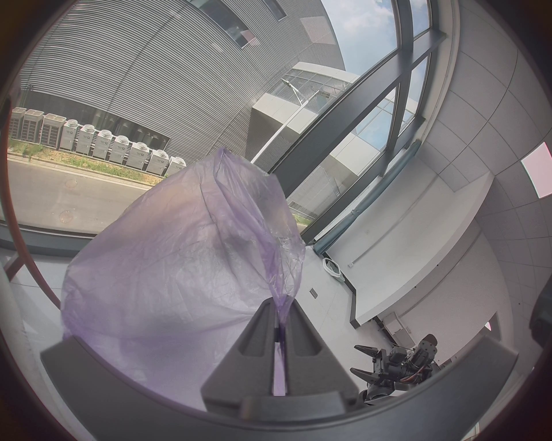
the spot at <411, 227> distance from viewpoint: 203 cm
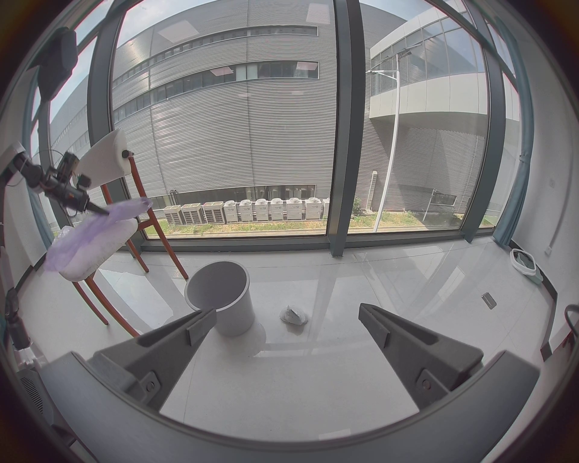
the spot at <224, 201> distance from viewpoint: 89 cm
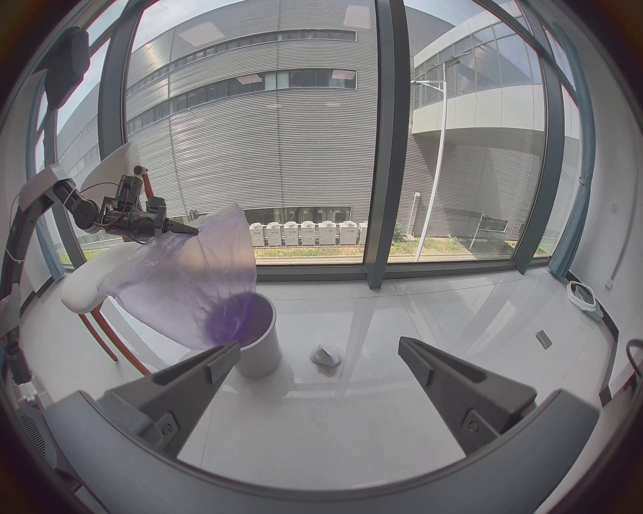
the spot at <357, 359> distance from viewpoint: 57 cm
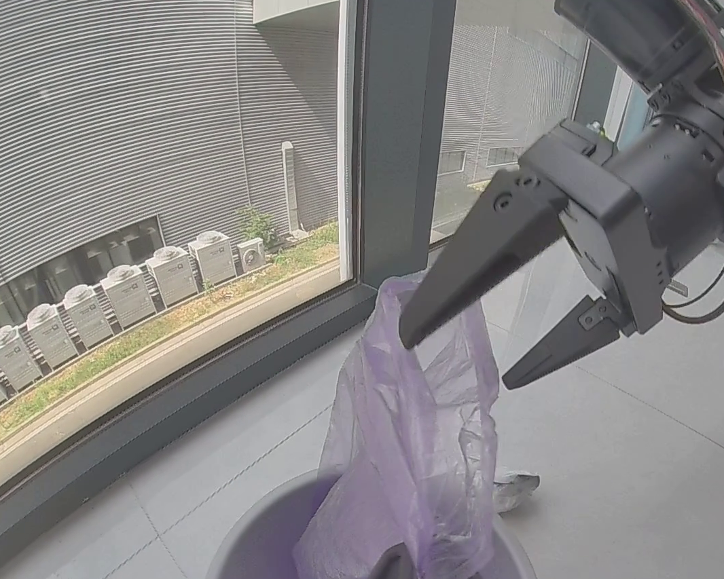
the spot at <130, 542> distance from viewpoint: 37 cm
